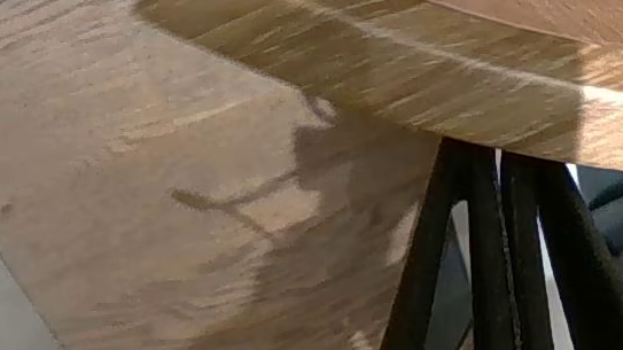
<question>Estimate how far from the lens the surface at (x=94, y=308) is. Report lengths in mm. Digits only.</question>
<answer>869</answer>
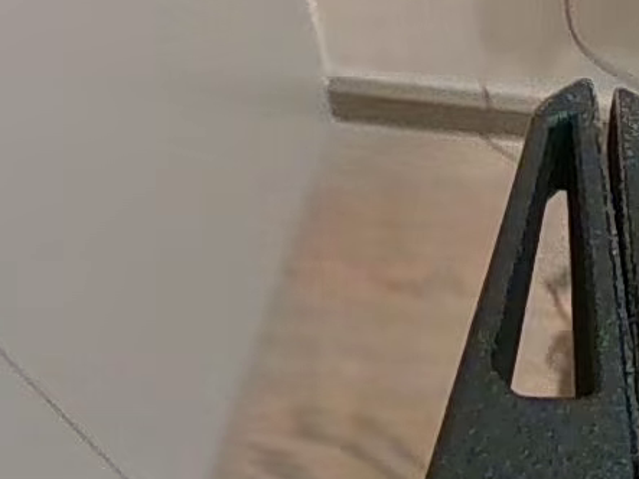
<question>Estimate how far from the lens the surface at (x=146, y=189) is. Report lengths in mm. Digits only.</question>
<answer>789</answer>
